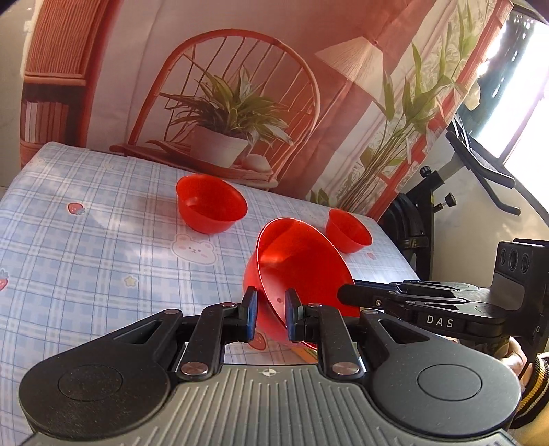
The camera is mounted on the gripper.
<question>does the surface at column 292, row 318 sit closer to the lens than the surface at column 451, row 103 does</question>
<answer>yes</answer>
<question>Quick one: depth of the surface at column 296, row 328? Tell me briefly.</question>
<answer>Depth: 10.2 centimeters.</answer>
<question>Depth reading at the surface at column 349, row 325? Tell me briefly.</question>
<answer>Roughly 9.3 centimeters from the viewpoint.</answer>
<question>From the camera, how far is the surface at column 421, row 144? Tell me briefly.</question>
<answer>About 77.2 centimeters from the camera.</answer>
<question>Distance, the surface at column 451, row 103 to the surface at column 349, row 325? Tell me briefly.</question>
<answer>Straight line: 97.9 centimeters.</answer>
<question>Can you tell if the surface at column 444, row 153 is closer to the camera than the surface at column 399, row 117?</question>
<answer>no</answer>
